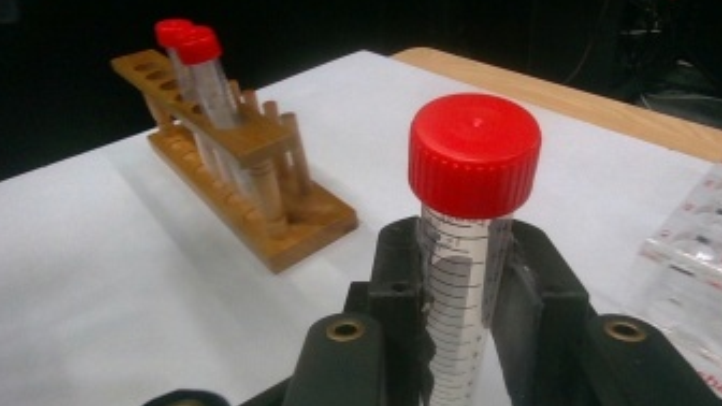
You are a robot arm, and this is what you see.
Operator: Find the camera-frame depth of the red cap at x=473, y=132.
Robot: 6.0 cm
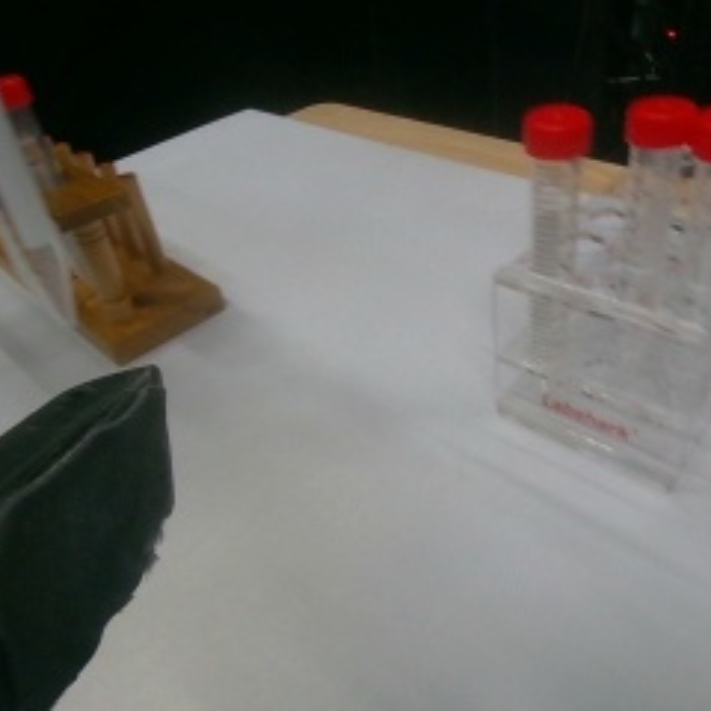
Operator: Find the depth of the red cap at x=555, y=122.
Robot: 20.1 cm
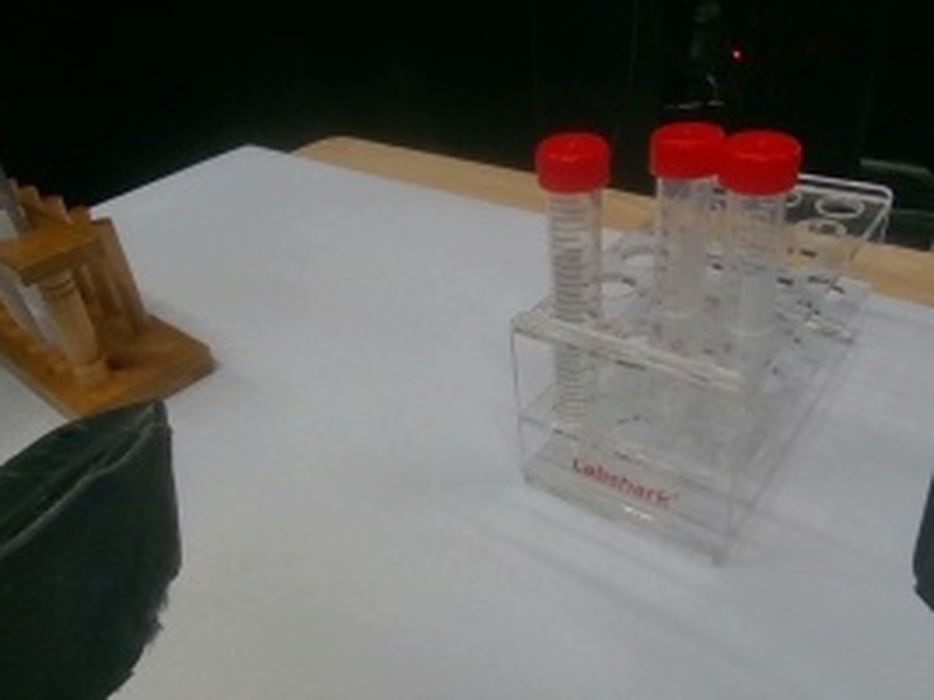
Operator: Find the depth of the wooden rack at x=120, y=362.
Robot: 36.5 cm
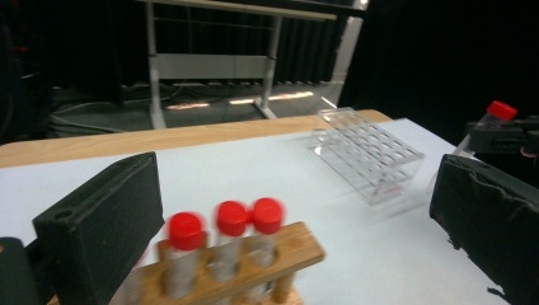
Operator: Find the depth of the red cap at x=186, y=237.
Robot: 14.2 cm
